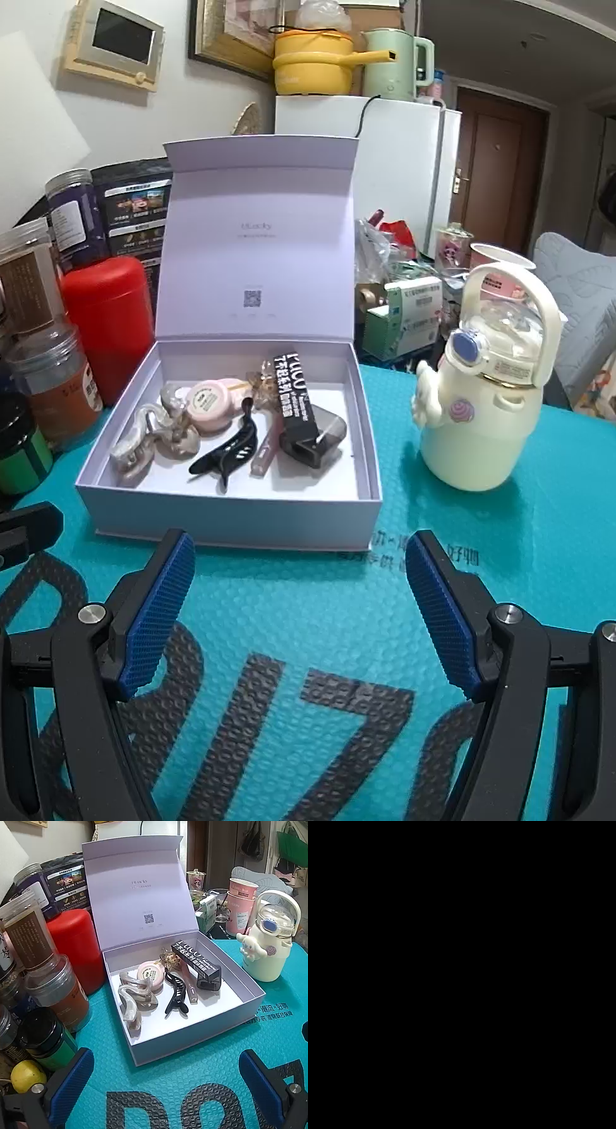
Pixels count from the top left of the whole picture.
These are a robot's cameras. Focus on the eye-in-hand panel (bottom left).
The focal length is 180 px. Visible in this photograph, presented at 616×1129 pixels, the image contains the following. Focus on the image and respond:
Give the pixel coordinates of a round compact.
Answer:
(149, 974)

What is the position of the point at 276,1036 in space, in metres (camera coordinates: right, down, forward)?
(0.208, 0.099, 0.247)

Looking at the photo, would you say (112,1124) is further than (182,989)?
No

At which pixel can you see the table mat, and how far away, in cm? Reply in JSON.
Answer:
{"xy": [195, 1079], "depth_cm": 21.2}

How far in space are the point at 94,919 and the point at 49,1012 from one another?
0.207 metres

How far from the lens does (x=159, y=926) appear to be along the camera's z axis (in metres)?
0.381

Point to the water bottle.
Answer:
(270, 944)

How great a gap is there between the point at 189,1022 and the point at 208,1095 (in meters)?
0.122

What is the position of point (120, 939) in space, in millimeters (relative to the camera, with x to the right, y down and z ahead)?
(-68, -71, 362)

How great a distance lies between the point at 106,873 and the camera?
34.7 cm

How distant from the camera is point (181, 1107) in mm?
183

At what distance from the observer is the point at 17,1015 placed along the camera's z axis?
220mm

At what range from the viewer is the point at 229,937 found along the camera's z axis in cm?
52.0

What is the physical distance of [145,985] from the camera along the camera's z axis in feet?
1.005

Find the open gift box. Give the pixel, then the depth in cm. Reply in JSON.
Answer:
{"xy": [195, 1034], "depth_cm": 23.4}

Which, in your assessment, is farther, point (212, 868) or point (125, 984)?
point (212, 868)

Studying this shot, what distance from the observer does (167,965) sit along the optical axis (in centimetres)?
37.1

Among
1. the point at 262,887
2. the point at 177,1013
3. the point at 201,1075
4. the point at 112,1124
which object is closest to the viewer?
the point at 112,1124

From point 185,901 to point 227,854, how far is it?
3208mm

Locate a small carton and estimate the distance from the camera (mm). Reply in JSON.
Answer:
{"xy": [195, 959], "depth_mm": 323}

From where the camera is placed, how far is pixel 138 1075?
221 mm

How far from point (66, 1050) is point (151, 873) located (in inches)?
15.13
